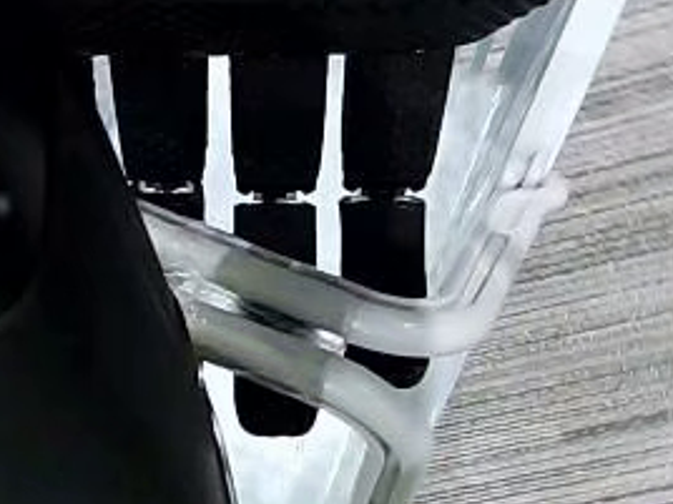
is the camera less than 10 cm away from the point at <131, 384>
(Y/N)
Y
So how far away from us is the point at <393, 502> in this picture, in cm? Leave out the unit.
15.5
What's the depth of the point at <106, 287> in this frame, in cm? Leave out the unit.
6.5
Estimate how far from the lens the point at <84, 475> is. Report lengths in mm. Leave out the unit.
69
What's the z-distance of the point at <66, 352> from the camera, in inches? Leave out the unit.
2.4
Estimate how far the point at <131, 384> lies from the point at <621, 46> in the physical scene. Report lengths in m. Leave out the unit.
0.689
